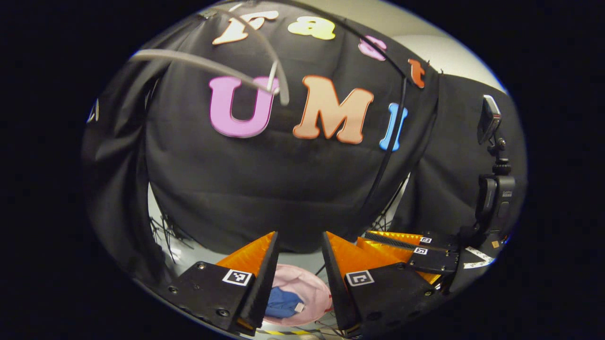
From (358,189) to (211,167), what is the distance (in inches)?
28.22

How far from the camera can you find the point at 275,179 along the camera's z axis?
62.2 cm

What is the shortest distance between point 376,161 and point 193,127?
2.796ft

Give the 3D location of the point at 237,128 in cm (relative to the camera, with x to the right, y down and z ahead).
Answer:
(-24.1, -18.5, 50.7)

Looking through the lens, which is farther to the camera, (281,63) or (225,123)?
(225,123)

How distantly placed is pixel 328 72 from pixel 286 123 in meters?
0.273

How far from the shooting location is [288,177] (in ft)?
2.067

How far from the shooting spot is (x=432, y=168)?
24.26 inches

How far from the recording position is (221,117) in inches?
18.69

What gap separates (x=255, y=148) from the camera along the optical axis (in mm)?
553

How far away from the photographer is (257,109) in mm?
483

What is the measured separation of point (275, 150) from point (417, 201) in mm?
852

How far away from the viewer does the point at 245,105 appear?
472mm

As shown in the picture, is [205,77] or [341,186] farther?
[341,186]

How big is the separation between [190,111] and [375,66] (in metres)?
0.807

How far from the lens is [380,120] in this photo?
58.9 cm

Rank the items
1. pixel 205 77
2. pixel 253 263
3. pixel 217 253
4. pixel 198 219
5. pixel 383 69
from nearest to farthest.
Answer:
1. pixel 253 263
2. pixel 205 77
3. pixel 383 69
4. pixel 198 219
5. pixel 217 253

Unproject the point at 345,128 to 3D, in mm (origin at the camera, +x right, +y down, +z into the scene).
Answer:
(169, -199, 559)

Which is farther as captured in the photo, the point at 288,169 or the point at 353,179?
the point at 353,179

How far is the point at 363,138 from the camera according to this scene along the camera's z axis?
618 millimetres

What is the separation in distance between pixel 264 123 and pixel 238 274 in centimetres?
53.3

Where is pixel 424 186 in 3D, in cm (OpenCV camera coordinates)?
(70.4, 9.2, 66.4)

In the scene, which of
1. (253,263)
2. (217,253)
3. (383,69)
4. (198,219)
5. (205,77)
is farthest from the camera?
(217,253)
